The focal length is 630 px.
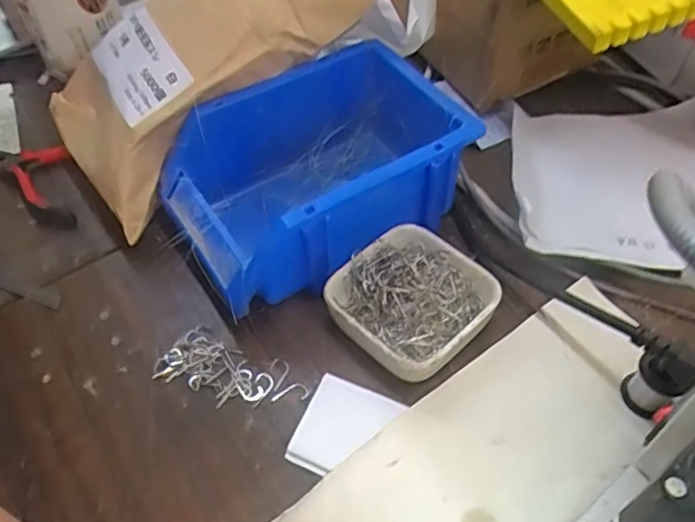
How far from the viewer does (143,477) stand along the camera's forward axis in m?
0.333

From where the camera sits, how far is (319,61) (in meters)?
0.428

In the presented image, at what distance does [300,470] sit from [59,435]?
0.453 ft

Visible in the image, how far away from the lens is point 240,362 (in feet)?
1.240

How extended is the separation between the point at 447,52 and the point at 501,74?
5.8 cm

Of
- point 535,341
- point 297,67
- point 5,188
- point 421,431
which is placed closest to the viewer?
point 421,431

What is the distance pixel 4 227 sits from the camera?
0.454 m

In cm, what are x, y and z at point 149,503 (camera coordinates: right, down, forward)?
(-10.2, 12.4, 32.4)

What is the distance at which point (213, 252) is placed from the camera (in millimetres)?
387

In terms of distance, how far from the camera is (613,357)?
0.367 meters

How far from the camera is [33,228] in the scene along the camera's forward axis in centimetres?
45.2

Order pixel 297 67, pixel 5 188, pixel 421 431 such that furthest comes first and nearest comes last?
pixel 5 188 > pixel 297 67 > pixel 421 431

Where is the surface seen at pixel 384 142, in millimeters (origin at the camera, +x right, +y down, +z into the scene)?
(27, -88, 469)

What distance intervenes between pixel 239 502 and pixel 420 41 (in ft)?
1.157

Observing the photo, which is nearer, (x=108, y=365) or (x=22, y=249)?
(x=108, y=365)

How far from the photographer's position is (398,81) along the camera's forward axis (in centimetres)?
44.8

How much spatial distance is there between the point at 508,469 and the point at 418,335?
83 mm

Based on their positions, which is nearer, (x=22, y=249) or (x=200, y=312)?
(x=200, y=312)

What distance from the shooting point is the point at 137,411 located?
0.357m

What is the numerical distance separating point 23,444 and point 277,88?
263 millimetres

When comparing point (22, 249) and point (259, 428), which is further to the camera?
point (22, 249)

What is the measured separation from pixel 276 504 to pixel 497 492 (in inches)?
4.45

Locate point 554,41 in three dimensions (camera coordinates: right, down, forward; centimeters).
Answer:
(15.5, -16.4, 47.2)
